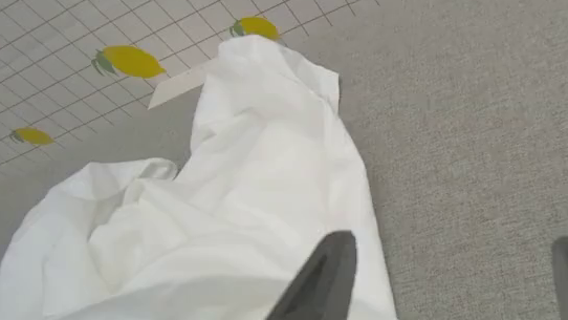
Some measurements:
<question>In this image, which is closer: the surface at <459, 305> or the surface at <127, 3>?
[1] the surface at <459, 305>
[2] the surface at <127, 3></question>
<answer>1</answer>
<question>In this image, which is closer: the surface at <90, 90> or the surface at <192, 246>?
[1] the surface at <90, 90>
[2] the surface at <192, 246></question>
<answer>2</answer>
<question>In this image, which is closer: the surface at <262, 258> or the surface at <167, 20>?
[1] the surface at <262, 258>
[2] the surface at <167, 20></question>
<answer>1</answer>
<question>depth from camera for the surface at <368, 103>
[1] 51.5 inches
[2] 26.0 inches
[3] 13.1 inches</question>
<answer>3</answer>
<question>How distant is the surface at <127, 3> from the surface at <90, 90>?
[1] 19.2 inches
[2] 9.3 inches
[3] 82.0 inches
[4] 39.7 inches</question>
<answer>2</answer>
